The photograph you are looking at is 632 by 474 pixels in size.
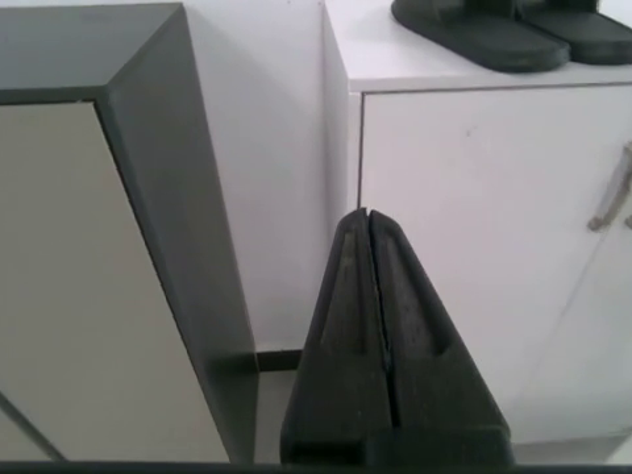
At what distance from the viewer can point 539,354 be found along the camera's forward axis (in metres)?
0.492

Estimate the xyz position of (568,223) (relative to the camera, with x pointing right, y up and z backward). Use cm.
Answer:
(21.9, 1.2, -36.3)

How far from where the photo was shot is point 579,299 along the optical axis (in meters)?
0.430

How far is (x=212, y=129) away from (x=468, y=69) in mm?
349

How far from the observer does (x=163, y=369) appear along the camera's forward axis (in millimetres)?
465

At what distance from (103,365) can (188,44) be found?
1.160ft

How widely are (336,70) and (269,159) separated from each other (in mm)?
231

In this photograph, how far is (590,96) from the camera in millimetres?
289

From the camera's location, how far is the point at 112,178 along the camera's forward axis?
0.315 meters

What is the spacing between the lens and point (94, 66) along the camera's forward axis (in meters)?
0.306

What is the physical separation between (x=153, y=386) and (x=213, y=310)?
107 mm

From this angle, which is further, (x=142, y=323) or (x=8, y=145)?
(x=142, y=323)

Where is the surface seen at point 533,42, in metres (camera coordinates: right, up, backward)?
(0.148, 0.131, -0.285)

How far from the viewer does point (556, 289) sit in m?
0.418

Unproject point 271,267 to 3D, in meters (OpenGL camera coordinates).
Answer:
(-0.071, -0.050, -0.705)

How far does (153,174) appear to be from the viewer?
353 millimetres

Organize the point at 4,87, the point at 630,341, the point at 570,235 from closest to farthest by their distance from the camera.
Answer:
the point at 4,87
the point at 570,235
the point at 630,341

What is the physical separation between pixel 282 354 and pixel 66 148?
623 millimetres

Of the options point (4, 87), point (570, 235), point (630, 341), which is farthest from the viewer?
point (630, 341)

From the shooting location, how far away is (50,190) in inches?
12.55

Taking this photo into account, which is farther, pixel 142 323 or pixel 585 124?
pixel 142 323

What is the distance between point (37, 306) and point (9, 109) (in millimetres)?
192

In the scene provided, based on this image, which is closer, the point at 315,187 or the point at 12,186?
the point at 12,186
